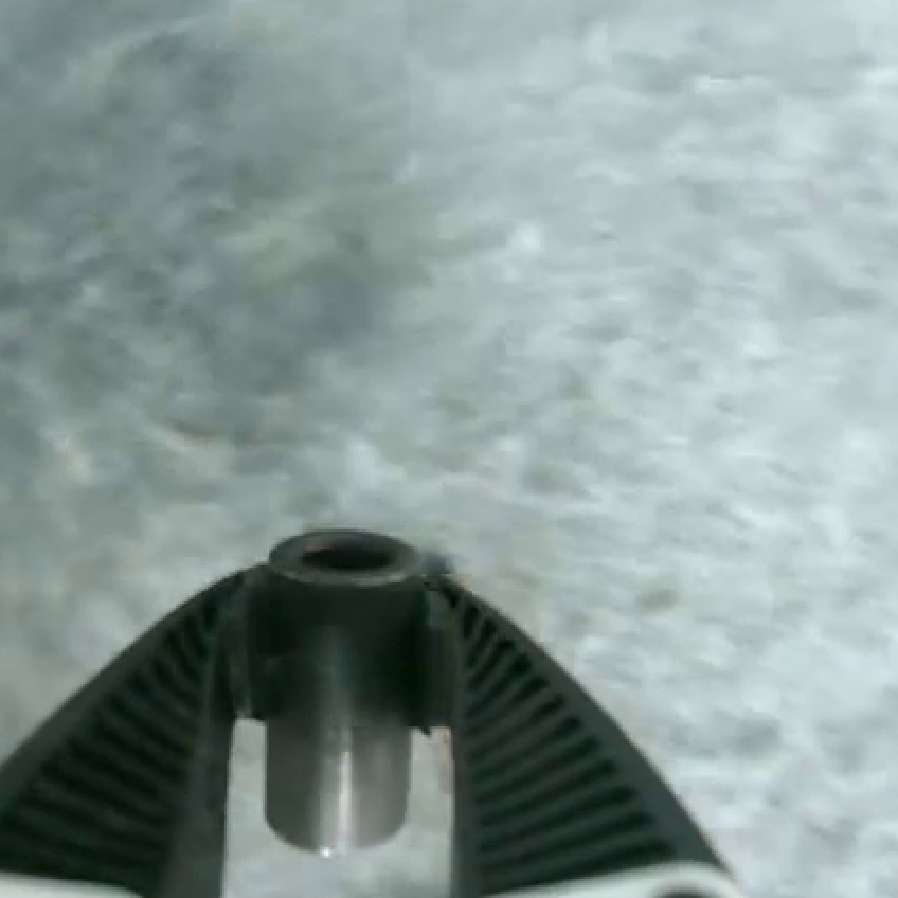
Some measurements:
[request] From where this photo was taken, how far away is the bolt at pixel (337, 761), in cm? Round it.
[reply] 12
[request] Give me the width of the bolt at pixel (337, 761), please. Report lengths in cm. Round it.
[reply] 2
